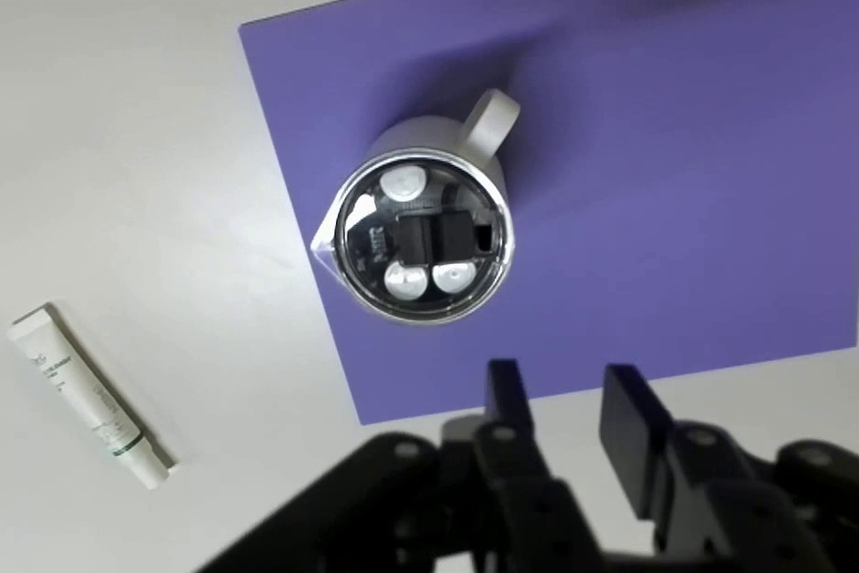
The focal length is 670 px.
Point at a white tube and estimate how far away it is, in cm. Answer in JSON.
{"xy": [33, 334], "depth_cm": 44.0}
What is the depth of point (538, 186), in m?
0.39
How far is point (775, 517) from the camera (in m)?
0.10
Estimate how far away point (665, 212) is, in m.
0.40
